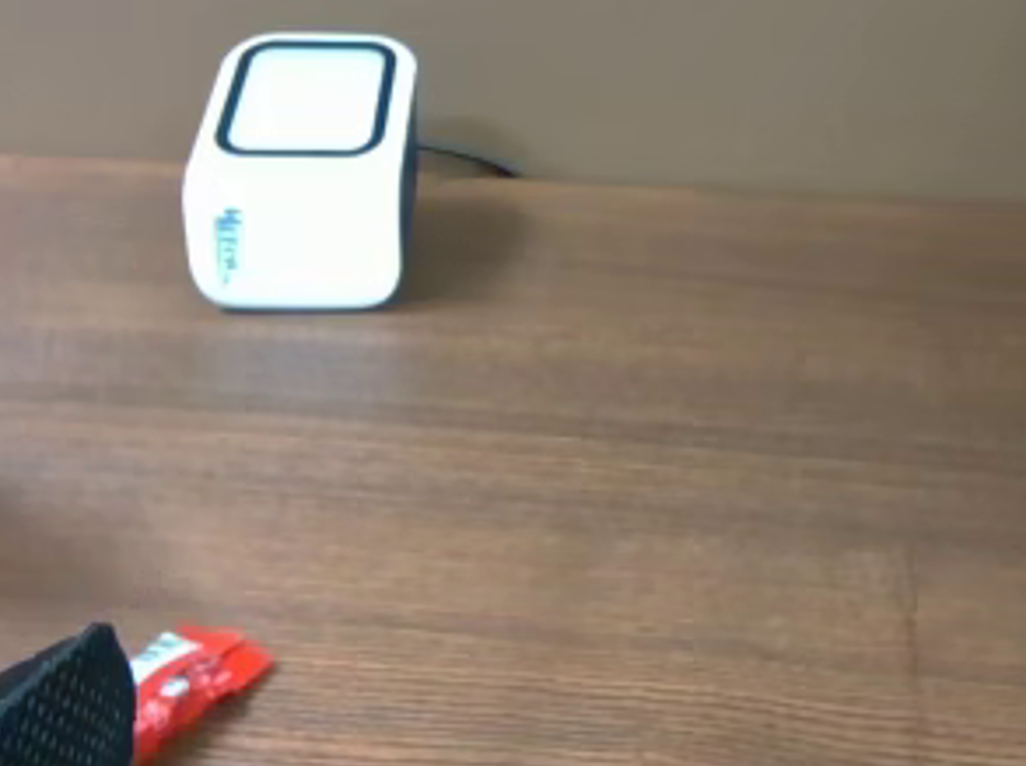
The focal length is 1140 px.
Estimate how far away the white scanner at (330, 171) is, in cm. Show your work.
Real span ≈ 9.3 cm
Opposite edges: (187, 171), (411, 171)
Apparent span = 411 − 187 = 224 px
Depth = focal length × real span ÷ apparent span = 1140 × 9.3 ÷ 224 = 47.3 cm
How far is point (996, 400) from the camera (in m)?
0.455
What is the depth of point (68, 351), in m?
0.457
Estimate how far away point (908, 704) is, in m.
0.317
